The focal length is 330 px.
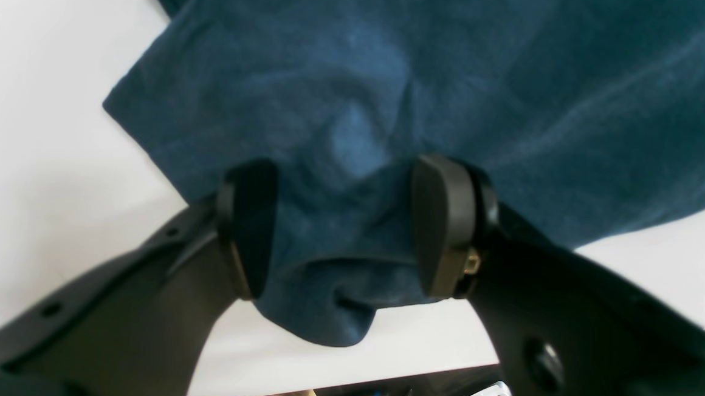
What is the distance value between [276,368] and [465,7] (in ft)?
0.64

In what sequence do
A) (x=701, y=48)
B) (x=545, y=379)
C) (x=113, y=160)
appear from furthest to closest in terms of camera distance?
(x=113, y=160) > (x=701, y=48) > (x=545, y=379)

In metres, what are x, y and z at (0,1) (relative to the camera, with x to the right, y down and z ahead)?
(-0.140, -0.078, 0.128)

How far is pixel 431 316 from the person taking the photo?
15.2 cm

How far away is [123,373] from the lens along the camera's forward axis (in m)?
0.06

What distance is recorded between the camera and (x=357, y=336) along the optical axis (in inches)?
5.94

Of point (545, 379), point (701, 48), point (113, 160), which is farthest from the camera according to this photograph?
point (113, 160)

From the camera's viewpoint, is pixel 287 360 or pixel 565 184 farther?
pixel 287 360

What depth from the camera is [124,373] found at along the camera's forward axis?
63mm

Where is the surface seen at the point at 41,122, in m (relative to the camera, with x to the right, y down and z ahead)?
(-0.140, -0.034, 0.147)

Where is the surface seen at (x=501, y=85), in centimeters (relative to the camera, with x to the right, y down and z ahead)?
(5.1, -3.9, 11.4)

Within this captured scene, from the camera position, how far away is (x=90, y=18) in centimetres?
12.6

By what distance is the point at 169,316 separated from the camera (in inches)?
2.86

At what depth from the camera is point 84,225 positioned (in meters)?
0.17

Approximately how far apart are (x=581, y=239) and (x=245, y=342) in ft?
0.56

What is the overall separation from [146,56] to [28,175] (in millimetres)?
98

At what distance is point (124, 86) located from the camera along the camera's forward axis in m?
0.13

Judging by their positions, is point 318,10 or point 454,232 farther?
point 318,10

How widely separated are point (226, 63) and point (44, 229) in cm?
14.2

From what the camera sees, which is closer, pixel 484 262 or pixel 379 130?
pixel 484 262

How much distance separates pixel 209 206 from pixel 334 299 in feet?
0.25

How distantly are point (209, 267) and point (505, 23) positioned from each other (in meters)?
0.12

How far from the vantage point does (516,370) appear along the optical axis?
0.255 ft
